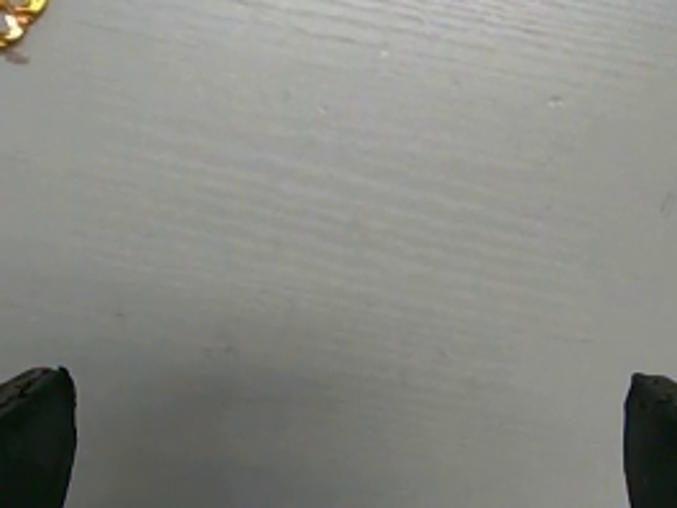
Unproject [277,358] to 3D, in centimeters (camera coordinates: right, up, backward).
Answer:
(-1.9, -3.2, -30.9)

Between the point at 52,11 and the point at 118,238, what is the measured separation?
67mm

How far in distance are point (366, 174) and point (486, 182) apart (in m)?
0.04

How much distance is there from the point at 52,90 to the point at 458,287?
133 millimetres

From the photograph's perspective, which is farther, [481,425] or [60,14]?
[481,425]

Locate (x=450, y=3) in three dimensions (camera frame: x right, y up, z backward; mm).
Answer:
(33, 73, -295)

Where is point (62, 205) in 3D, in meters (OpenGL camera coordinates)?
(-0.080, 0.014, -0.297)

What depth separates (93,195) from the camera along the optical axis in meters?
0.30

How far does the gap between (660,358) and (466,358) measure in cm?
6.4

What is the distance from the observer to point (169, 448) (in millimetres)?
310

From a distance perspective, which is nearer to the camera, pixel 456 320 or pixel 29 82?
pixel 29 82

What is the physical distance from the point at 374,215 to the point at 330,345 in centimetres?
4.2

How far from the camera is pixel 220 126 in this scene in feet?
0.97

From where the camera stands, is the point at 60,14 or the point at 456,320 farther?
the point at 456,320

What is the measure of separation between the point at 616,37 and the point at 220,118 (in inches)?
4.76

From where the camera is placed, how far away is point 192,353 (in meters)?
0.31

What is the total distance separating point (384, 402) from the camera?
313mm

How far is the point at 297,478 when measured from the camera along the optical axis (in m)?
0.32

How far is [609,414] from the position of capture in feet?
1.05

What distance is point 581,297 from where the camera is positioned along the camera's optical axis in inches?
12.30

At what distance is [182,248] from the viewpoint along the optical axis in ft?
0.99
